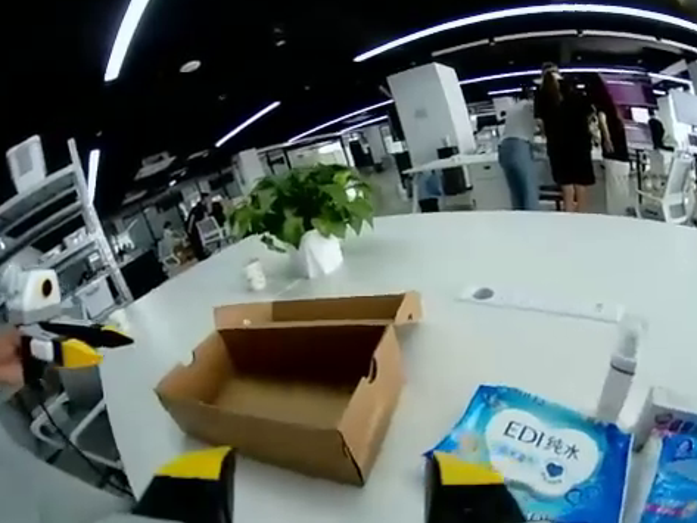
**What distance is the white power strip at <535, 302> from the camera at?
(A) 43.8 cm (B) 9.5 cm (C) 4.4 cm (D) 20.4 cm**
(A)

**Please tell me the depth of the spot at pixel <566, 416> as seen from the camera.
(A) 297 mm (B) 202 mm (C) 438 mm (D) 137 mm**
(B)

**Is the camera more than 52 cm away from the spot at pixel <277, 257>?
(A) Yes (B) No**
(A)

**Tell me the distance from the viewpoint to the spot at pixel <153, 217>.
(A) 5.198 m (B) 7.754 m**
(A)

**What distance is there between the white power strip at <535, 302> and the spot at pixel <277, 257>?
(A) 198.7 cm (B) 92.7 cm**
(B)

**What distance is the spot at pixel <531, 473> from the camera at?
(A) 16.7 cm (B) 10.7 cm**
(A)

